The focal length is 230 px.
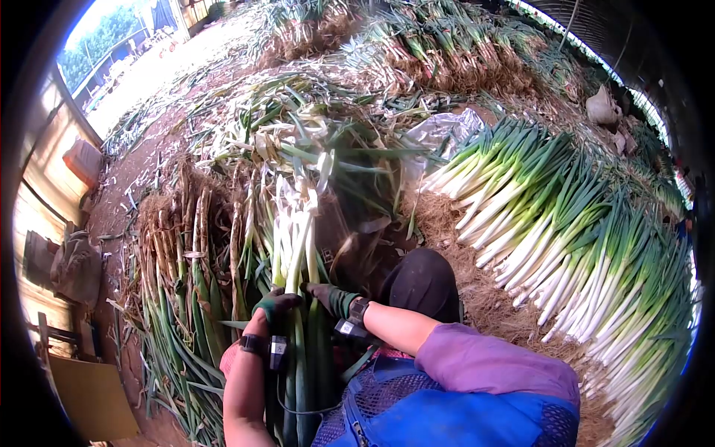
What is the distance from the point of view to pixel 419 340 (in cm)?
37.0

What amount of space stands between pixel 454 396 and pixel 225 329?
64.0 cm

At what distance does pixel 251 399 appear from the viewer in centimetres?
26.3

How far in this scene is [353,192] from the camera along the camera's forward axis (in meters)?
0.996

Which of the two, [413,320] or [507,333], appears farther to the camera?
[507,333]

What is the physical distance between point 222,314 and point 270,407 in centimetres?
36.6

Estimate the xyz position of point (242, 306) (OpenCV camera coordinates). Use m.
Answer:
(-0.364, 0.234, 0.599)

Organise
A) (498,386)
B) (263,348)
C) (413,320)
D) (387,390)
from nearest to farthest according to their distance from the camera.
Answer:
(498,386)
(387,390)
(263,348)
(413,320)

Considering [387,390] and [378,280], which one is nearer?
[387,390]

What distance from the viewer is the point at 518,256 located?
2.358ft

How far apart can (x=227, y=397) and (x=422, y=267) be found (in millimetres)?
470

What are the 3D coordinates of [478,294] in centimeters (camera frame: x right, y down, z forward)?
(44.5, 24.8, 77.2)

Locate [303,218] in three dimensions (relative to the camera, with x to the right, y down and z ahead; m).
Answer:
(-0.186, -0.035, 0.705)

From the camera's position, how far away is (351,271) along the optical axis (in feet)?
2.856

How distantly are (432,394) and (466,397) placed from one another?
47 mm

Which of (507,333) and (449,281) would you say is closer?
(449,281)

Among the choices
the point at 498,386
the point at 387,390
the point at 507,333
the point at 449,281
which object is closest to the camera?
the point at 498,386

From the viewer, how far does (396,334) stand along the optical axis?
403mm

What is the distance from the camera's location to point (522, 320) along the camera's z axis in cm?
57.1

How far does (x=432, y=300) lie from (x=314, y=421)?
1.118ft

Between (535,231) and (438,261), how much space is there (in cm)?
58.5

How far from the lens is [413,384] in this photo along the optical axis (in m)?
0.263

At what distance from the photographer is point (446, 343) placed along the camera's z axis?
0.927 ft
